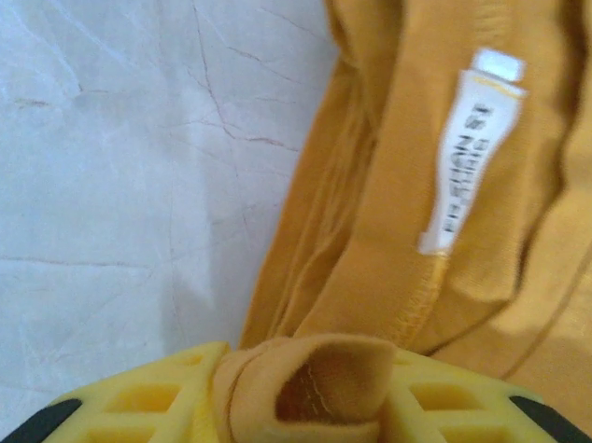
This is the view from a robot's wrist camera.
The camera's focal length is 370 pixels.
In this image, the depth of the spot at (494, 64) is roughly 10.3 cm.
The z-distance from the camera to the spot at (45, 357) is 10.9 cm.
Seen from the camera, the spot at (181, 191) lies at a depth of 11.5 cm.
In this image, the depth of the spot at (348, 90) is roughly 11.7 cm.
